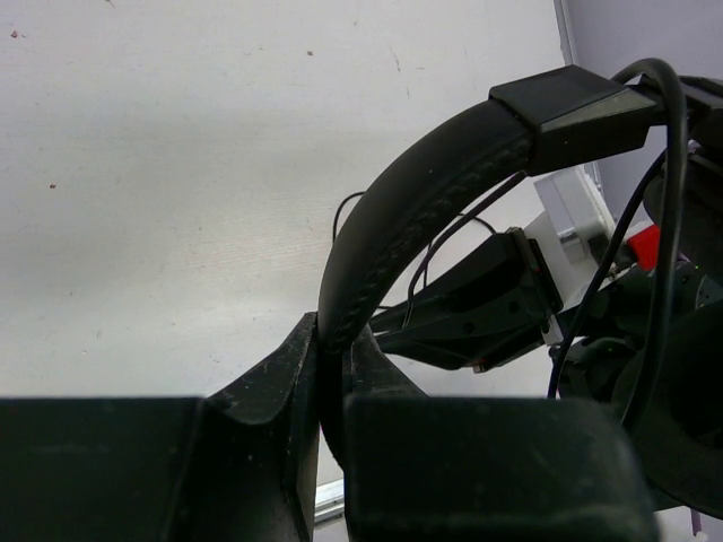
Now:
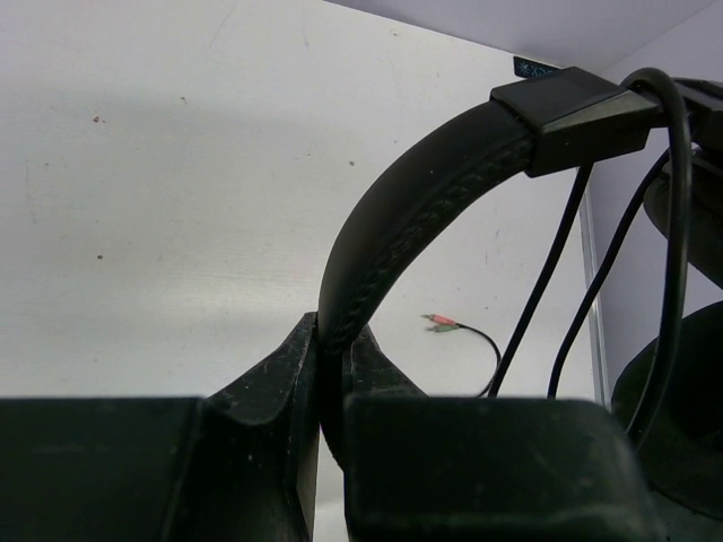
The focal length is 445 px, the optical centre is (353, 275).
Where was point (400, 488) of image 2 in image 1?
on the gripper
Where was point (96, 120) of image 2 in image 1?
[13, 34]
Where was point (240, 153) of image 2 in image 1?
[184, 55]
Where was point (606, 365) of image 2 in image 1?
hidden
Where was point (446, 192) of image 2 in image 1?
on the gripper
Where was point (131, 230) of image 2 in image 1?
[81, 154]
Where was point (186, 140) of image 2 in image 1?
[122, 48]
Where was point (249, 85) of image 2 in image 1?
out of view
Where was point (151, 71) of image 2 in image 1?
out of view
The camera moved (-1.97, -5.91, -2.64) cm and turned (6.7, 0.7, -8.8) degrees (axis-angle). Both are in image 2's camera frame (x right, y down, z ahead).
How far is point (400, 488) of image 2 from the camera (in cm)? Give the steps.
In image 1: it moves with the camera, so can't triangulate
Depth ≈ 3.0 cm
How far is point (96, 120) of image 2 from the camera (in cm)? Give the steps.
In image 1: (13, 34)
Lens distortion: small
Corrected for the turn = (13, 34) rotated by (-6.7, -0.7, 8.8) degrees = (60, 50)
Disparity in y = 50 - 120 = -70 px
Pixels from centre = 50 - 275 = -225 px
Depth = (focal length × move down - pixels from centre × move ahead) / disparity = (445 × (-5.91) - (-225) × (-2.64)) / (-70) = (-2629.95 - 594) / (-70) = -3223.95 / (-70) = 46.1 cm
